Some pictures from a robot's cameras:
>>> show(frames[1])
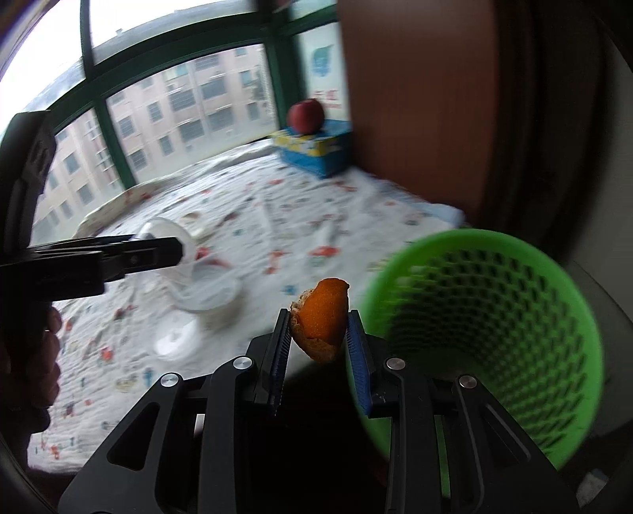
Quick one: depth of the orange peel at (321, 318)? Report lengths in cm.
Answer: Measured from the camera, the orange peel at (321, 318) is 11.5cm away.
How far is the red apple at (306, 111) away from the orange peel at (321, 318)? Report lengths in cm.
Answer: The red apple at (306, 111) and the orange peel at (321, 318) sit about 48.9cm from each other.
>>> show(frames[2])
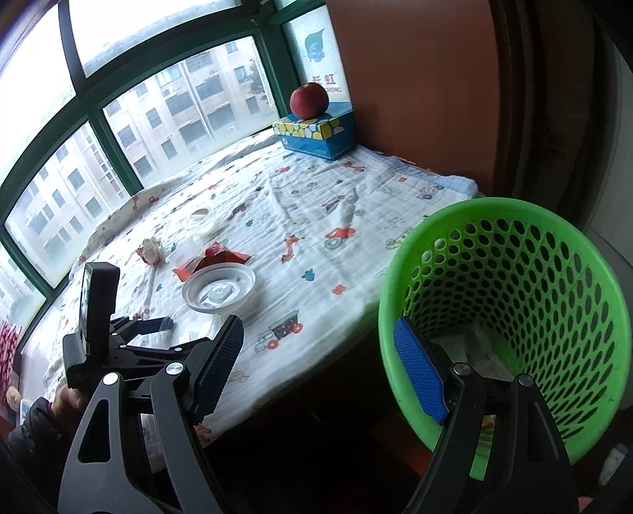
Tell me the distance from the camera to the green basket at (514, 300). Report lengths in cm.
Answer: The green basket at (514, 300) has a depth from the camera of 25.9cm.
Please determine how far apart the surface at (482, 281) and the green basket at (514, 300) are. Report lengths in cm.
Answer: Measured in 3D, the distance from the surface at (482, 281) to the green basket at (514, 300) is 6.5cm.
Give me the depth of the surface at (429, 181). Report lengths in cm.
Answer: Seen from the camera, the surface at (429, 181) lies at a depth of 33.8cm.
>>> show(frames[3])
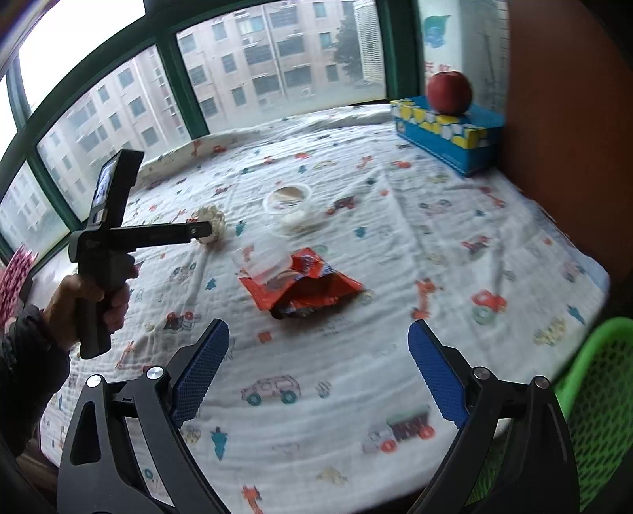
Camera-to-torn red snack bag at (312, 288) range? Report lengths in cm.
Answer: The camera sees the torn red snack bag at (312, 288) at a depth of 22.4cm.
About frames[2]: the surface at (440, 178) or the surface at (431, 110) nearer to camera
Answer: In the depth comparison of the surface at (440, 178) and the surface at (431, 110), the closer one is the surface at (431, 110).
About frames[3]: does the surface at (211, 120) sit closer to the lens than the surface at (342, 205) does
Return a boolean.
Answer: false
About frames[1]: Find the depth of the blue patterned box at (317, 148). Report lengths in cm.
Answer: The blue patterned box at (317, 148) has a depth from the camera of 45.1cm.
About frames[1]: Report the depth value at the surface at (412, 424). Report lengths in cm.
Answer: From the lens, the surface at (412, 424) is about 5.0cm away.
